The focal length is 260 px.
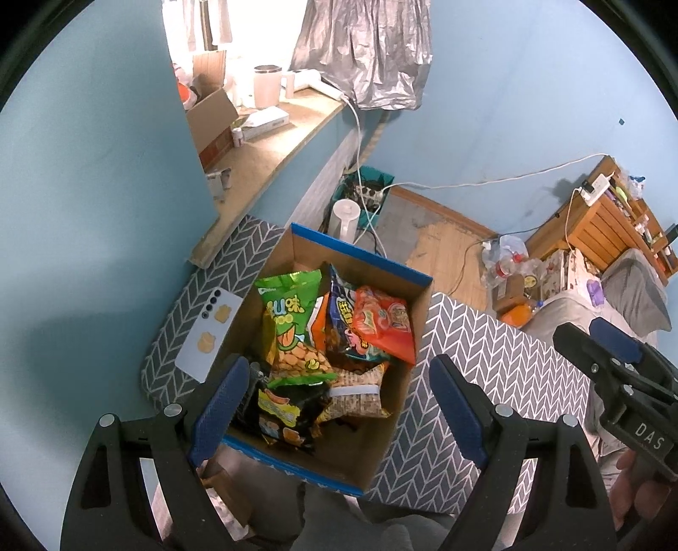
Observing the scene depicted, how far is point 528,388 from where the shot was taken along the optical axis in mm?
391

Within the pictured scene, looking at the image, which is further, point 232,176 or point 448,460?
point 232,176

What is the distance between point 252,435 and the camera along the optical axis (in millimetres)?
301

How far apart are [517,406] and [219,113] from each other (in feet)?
2.699

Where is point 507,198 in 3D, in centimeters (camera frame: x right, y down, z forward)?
(93.5, -47.2, 113.5)

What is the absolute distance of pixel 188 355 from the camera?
14.23 inches

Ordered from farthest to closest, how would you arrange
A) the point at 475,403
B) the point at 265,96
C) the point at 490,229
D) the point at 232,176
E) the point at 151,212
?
the point at 490,229 > the point at 265,96 > the point at 232,176 > the point at 151,212 > the point at 475,403

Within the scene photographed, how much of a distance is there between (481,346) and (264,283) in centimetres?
39.3

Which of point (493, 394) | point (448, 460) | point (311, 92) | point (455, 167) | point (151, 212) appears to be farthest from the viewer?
point (455, 167)

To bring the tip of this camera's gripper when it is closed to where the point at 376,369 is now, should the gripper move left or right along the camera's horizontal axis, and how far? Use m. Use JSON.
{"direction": "right", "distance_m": 0.046}

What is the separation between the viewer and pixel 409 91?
2.319ft

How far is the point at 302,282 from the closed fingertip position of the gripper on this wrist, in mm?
180

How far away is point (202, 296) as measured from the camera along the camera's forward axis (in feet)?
1.338

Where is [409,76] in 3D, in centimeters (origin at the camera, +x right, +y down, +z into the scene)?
(25.7, -73.0, 66.6)

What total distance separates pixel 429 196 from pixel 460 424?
151.2cm

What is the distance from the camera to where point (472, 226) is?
1.408 metres

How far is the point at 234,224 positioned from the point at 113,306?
264mm

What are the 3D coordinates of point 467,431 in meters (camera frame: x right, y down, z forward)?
(0.045, 0.050, 0.070)

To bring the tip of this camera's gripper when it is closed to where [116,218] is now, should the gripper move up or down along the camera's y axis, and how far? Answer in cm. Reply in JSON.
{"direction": "up", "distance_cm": 11.4}

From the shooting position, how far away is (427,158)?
117.3 cm

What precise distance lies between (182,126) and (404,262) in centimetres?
117.9

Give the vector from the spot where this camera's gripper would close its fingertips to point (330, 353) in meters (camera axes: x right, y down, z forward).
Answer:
(-0.007, 0.058, 0.213)

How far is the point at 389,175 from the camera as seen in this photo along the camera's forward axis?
4.478 feet

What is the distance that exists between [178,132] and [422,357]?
498mm

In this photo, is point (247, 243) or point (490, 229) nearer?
point (247, 243)

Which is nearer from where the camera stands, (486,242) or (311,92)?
(311,92)

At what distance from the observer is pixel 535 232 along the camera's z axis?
47.18 inches
